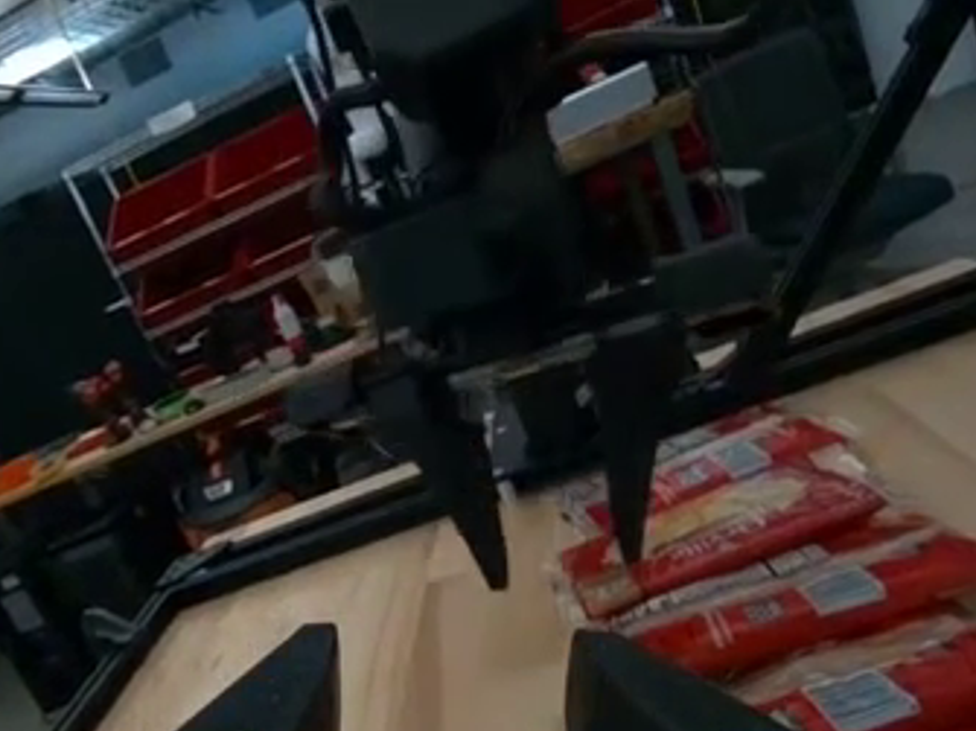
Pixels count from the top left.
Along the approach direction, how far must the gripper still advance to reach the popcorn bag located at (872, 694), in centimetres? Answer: About 19.4 centimetres
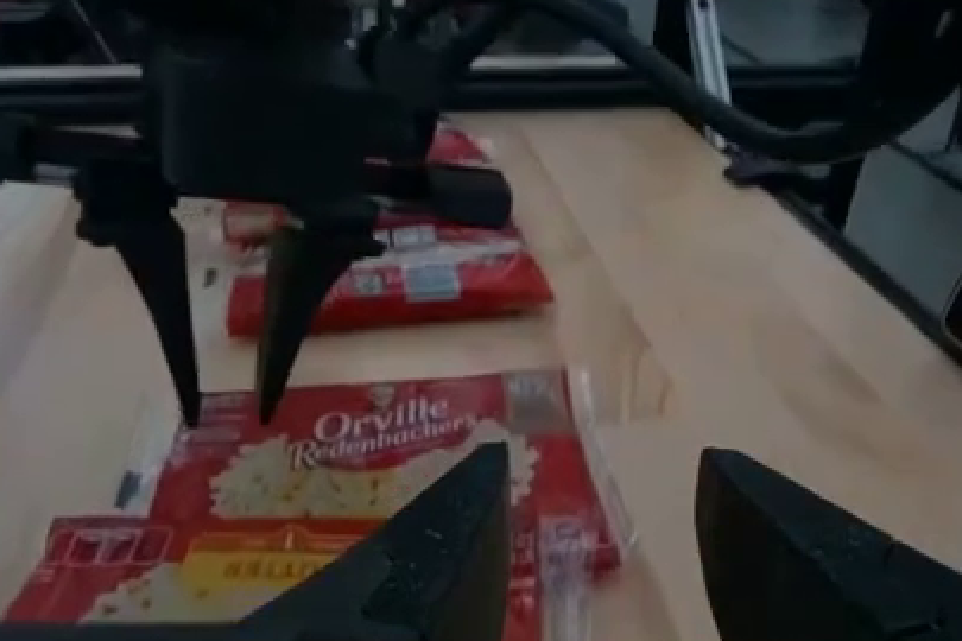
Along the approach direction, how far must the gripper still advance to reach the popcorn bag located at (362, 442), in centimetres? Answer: About 17.4 centimetres
